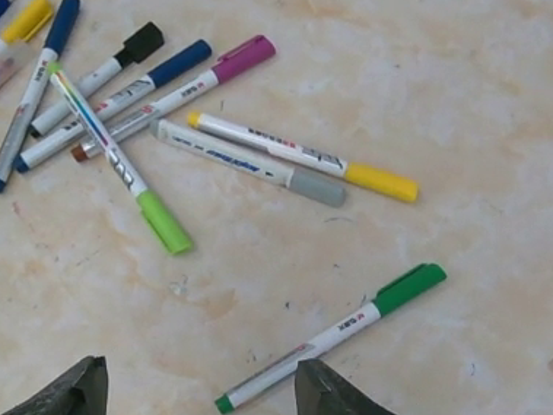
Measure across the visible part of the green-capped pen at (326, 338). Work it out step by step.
True size ≈ 14.1 cm
Edge pixels: (216, 407), (440, 267)
Size in pixels = sqrt((440 - 216)^2 + (407 - 267)^2) = 264 px
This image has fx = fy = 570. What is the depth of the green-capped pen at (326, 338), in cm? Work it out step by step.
Depth = focal length * true size / size in pixels = 570 * 14.1 / 264 = 30.4 cm
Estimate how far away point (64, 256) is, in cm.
33.8
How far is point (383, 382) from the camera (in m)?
0.305
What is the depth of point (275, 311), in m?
0.319
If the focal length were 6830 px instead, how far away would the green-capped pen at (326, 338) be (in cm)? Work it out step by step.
Depth = focal length * true size / size in pixels = 6830 * 14.1 / 264 = 364.8 cm
